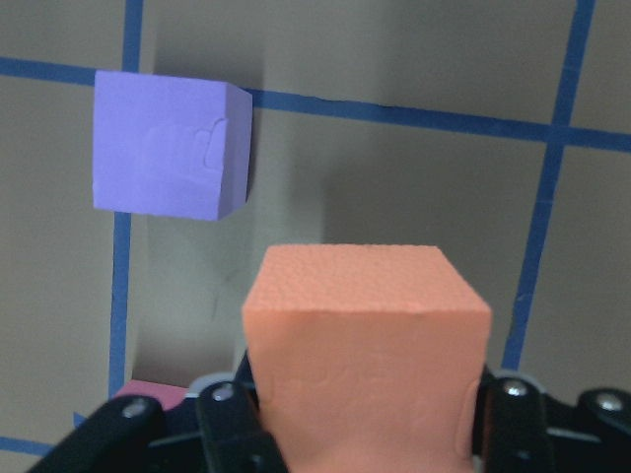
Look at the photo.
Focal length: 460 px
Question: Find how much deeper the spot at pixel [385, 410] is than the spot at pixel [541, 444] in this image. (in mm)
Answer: 24 mm.

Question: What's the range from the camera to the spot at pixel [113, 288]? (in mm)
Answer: 281 mm.

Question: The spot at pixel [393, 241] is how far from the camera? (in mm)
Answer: 268 mm.

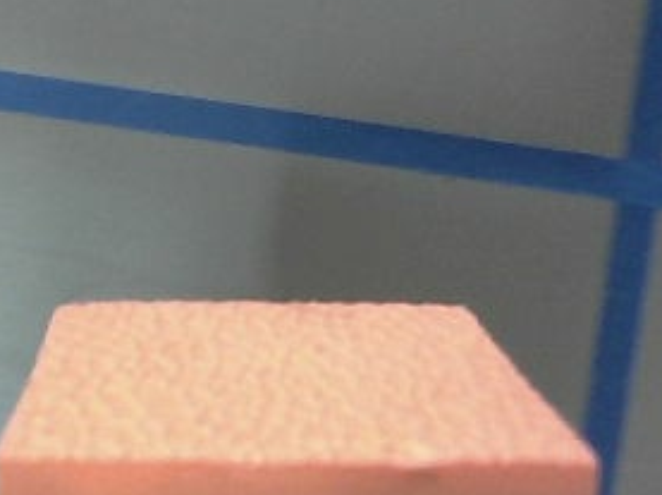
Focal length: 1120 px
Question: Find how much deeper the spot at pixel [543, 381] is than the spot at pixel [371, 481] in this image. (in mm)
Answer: 177 mm.

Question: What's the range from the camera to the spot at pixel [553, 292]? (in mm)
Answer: 281 mm.

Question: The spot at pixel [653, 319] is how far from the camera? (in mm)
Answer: 283 mm.

